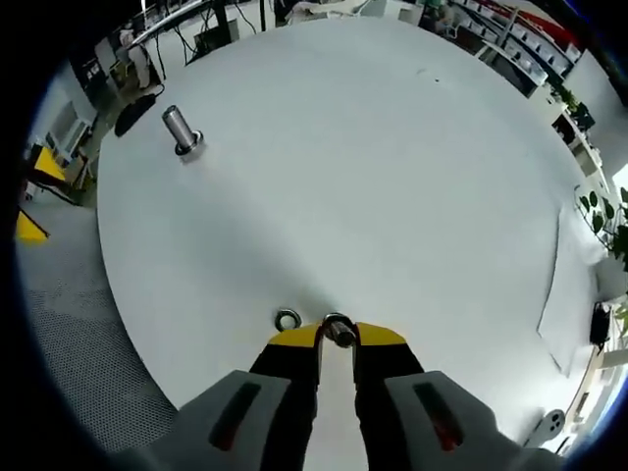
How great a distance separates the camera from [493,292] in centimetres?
15.1

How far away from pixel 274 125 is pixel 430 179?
0.175 meters

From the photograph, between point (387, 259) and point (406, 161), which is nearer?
point (387, 259)

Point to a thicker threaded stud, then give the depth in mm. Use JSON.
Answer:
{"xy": [180, 129], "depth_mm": 145}

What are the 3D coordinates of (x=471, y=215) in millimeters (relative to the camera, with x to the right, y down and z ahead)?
(146, -19, 177)

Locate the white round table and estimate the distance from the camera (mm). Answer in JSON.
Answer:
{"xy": [392, 177], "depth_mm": 184}

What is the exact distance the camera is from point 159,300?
0.134m

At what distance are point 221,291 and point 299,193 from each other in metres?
0.104

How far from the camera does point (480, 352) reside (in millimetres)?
132

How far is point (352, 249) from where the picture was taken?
0.159m

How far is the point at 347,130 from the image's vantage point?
201 mm

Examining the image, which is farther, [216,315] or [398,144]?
[398,144]

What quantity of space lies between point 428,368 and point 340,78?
35.9 centimetres

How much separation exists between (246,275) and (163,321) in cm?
10.0

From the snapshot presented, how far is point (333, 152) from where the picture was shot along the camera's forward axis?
19.0cm

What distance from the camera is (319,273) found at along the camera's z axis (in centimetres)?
15.2

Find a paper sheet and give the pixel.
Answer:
(573, 285)

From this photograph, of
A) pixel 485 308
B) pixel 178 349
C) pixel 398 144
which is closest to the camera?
pixel 178 349

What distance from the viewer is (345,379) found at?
126 millimetres

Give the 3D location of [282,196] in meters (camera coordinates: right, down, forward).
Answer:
(-0.040, -0.031, 0.171)

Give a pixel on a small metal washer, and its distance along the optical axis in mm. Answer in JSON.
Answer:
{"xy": [336, 316], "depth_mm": 138}
